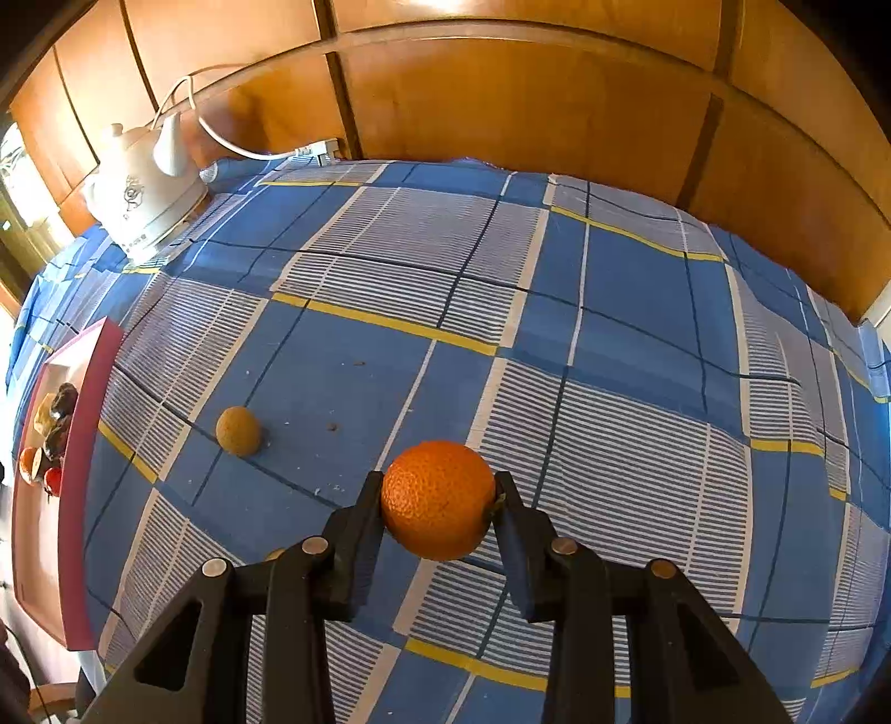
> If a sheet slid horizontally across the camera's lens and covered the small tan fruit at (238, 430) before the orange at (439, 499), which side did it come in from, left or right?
Left.
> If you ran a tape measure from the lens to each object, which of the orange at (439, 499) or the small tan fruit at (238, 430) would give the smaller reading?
The orange.
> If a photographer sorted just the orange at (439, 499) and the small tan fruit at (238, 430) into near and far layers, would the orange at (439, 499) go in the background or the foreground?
The foreground.
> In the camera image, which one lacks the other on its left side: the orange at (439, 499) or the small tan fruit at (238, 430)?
The small tan fruit.
